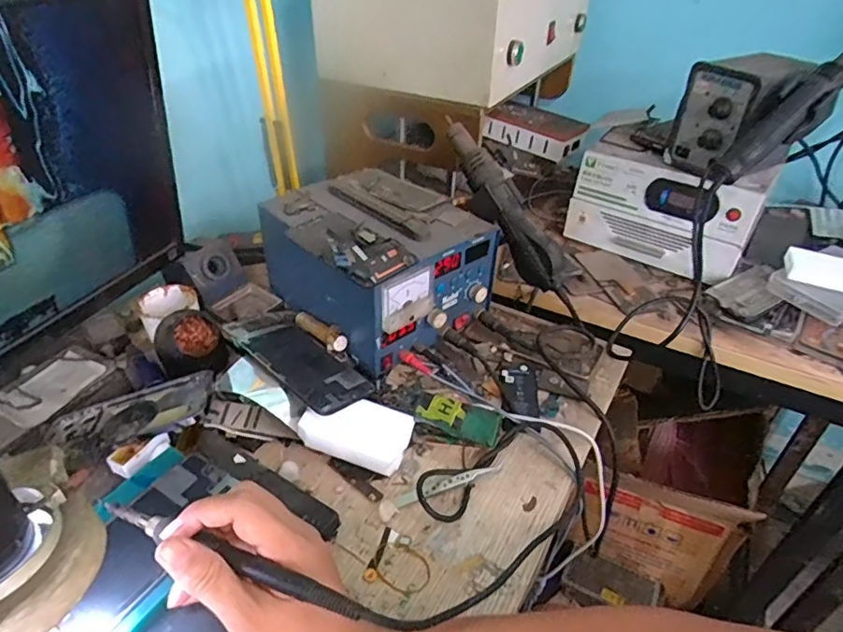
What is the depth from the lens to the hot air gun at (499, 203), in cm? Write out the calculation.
Edge pixels: (447, 131), (558, 286)
Physical span across the line of sight ≈ 22.4 cm
Apparent span = √((558 - 447)² + (286 - 131)²) = 191 px
Focal length ≈ 530 px
Distance = focal length × physical span / apparent span = 530 × 22.4 / 191 = 62.2 cm
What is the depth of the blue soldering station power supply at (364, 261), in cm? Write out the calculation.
Edge pixels: (262, 243), (500, 243)
Physical span across the line of sight ≈ 28.6 cm
Apparent span = 500 - 262 = 238 px
Distance = focal length × physical span / apparent span = 530 × 28.6 / 238 = 63.7 cm
